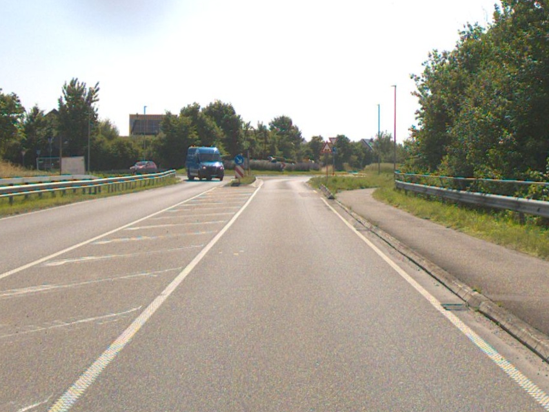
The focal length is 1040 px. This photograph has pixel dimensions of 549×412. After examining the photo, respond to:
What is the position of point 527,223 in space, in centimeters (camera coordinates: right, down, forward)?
(550, 37, 2254)

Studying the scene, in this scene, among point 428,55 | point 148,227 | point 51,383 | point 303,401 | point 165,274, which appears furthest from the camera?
point 428,55

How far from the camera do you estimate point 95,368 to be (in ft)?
26.0

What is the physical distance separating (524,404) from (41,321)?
5169mm

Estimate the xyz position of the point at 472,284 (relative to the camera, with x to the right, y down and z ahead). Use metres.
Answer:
(2.45, 0.92, 12.87)

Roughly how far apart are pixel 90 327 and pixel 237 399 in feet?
10.7

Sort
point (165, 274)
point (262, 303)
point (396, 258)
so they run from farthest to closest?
point (396, 258) > point (165, 274) > point (262, 303)

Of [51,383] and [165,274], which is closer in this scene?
[51,383]

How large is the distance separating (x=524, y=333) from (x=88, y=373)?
156 inches

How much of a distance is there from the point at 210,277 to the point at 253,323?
4.25 m

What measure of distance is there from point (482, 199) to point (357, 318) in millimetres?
18333

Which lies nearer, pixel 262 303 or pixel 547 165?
pixel 262 303

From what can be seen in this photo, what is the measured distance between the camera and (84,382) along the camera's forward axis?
24.5 feet

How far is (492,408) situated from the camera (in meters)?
6.79

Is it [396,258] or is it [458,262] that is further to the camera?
[396,258]

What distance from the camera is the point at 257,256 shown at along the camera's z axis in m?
17.9

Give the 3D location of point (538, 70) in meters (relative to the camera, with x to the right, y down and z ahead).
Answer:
(7.46, -3.63, 29.09)

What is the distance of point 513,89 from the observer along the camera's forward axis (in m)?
32.6

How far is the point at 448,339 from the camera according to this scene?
30.9ft

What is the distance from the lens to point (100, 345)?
29.5 ft

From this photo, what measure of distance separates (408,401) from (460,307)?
4.94 metres

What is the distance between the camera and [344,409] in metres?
6.70

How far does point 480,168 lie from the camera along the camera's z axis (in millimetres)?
30605
